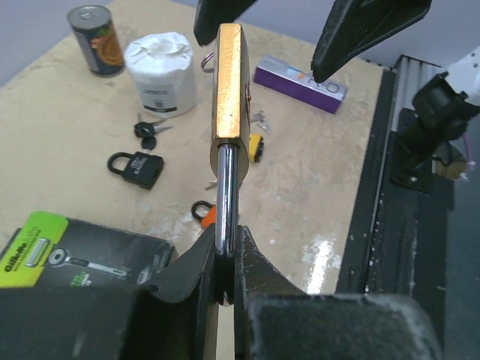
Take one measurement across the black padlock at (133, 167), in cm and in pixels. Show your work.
Physical span ≈ 5.2 cm
Opposite edges: (128, 181), (140, 152)
Apparent span = sqrt((140 - 128)^2 + (181 - 152)^2) = 31 px
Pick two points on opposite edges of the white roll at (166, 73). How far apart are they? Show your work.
Physical span ≈ 10.1 cm
Opposite edges: (136, 85), (193, 64)
Apparent span = sqrt((193 - 136)^2 + (85 - 64)^2) = 61 px
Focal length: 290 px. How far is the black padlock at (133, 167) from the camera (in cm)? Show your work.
Depth = focal length * physical span / apparent span = 290 * 5.2 / 31 = 48.6 cm
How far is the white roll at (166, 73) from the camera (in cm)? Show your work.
Depth = focal length * physical span / apparent span = 290 * 10.1 / 61 = 48.0 cm
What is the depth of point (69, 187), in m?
0.47
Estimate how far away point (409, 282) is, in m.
0.43
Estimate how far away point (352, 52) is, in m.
0.15
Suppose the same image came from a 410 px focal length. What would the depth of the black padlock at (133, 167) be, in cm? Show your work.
Depth = focal length * physical span / apparent span = 410 * 5.2 / 31 = 68.8 cm
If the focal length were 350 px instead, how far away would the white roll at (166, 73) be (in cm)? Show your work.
Depth = focal length * physical span / apparent span = 350 * 10.1 / 61 = 58.0 cm
